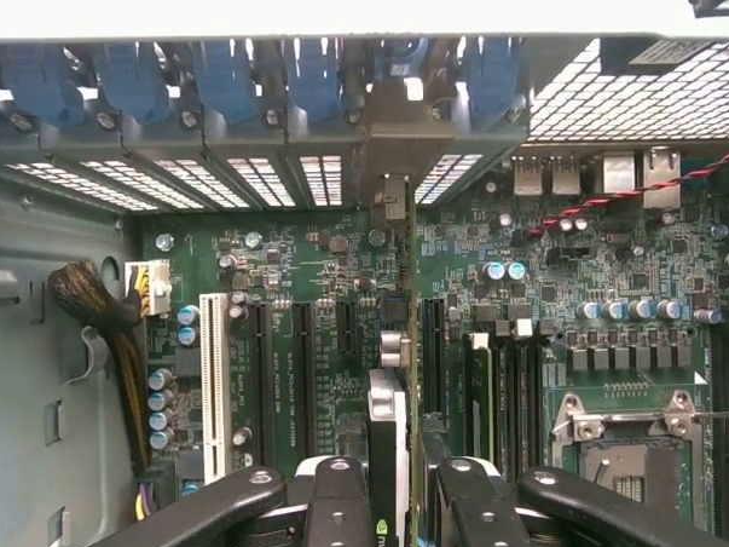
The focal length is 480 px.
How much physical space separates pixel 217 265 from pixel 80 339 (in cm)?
6.5

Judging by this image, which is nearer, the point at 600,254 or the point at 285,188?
the point at 285,188

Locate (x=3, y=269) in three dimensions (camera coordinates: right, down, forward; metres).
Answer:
(-0.109, -0.001, 0.142)

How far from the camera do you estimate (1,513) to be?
0.453 ft

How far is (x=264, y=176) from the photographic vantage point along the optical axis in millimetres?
154

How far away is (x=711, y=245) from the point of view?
0.772 feet

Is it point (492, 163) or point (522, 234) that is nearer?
point (492, 163)

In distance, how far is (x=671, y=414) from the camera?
0.745 feet

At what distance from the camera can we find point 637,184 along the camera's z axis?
0.208m

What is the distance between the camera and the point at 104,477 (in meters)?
0.194

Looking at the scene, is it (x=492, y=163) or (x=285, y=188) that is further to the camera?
(x=285, y=188)

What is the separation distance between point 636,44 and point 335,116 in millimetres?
66

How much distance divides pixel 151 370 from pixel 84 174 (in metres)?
0.110

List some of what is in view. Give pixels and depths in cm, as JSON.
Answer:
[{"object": "motherboard", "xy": [560, 266], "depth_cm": 23.2}, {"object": "gpu", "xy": [387, 460], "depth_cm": 13.7}]

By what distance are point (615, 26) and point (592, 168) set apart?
0.486ft

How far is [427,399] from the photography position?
22.4 cm

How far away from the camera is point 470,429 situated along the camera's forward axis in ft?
0.737

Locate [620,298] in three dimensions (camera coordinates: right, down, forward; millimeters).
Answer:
(126, 12, 232)
